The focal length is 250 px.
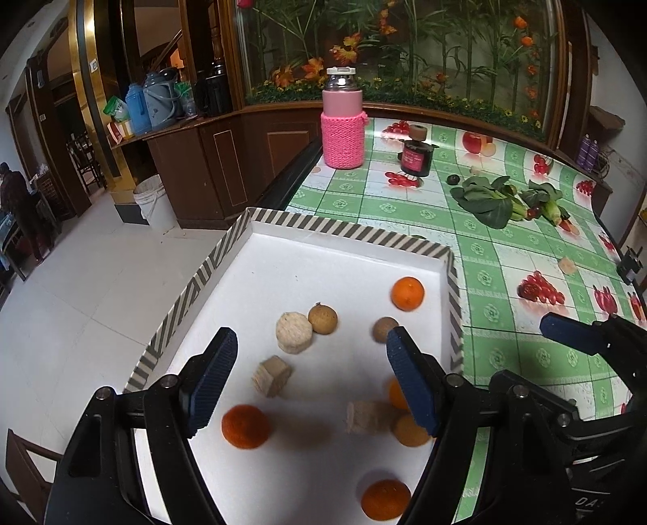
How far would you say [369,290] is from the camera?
232mm

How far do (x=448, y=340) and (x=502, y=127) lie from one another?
1384 mm

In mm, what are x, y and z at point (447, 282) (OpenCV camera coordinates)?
(130, 17, 213)

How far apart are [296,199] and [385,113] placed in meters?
0.965

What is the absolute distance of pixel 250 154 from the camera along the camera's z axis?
1.319m

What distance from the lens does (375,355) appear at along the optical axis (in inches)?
7.34

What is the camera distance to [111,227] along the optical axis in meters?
1.805

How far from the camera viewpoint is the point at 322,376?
17.6 cm

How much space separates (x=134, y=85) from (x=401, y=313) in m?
1.758

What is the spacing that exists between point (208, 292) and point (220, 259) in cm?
3.5

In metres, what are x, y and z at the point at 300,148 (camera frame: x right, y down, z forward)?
(-0.060, -0.624, 1.231)

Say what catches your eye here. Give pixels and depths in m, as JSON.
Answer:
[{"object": "white tray", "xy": [344, 230], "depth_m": 0.250}, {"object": "white bucket", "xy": [153, 202], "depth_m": 1.445}, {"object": "brown longan", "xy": [322, 318], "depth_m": 0.192}, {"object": "pink knitted sleeve", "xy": [343, 133], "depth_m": 0.373}, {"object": "small dark jar", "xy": [417, 156], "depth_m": 0.377}, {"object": "mandarin", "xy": [246, 426], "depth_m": 0.128}]

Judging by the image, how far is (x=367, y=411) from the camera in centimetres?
13.7

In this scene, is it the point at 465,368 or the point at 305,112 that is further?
the point at 305,112

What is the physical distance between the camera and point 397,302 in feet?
0.687

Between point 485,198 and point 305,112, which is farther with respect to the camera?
point 305,112

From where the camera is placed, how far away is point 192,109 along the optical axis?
111.4cm

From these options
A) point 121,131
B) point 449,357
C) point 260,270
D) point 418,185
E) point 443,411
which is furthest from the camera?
point 121,131
